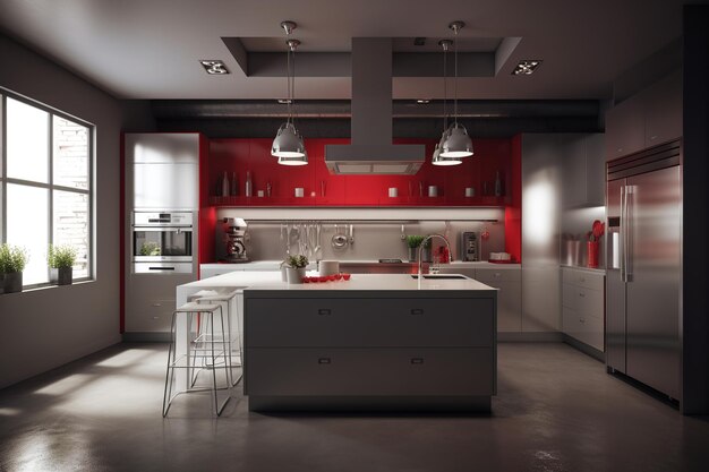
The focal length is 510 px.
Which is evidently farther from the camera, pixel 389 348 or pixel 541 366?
pixel 541 366

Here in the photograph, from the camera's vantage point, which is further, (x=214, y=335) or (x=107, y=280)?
(x=107, y=280)

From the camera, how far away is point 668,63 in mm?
3959

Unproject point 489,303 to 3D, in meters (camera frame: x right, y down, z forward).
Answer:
(0.96, 0.48, 3.66)

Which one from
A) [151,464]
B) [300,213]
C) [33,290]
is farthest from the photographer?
[300,213]

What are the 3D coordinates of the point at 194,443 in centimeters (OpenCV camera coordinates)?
(-98, 127, 314)

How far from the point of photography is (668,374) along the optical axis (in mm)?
3848

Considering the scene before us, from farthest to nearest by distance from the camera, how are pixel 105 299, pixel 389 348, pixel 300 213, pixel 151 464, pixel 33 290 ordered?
pixel 300 213 → pixel 105 299 → pixel 33 290 → pixel 389 348 → pixel 151 464

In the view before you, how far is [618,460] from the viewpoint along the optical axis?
9.51 ft

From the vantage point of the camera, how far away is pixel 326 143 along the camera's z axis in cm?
665

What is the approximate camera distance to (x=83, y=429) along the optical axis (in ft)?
11.0

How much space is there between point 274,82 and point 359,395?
10.7 ft

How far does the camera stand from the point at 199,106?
6.38 meters

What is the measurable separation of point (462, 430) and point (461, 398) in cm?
38

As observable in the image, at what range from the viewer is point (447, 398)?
3693 mm

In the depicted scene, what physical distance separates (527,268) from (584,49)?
2713 mm

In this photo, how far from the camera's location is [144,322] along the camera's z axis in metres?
6.17

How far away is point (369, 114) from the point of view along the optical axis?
435 cm

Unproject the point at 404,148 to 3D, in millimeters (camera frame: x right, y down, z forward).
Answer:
(412, -713, 4207)

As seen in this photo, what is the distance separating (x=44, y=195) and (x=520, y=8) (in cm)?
453

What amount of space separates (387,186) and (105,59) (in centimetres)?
353

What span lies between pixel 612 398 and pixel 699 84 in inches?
95.9

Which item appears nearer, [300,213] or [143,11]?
[143,11]
